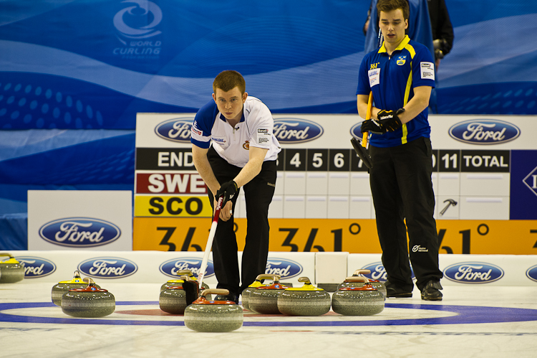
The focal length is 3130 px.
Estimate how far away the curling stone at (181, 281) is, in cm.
1652.2
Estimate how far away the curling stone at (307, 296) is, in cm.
1628.5
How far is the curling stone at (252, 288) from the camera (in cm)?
1654.5
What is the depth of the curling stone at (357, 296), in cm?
1638.6
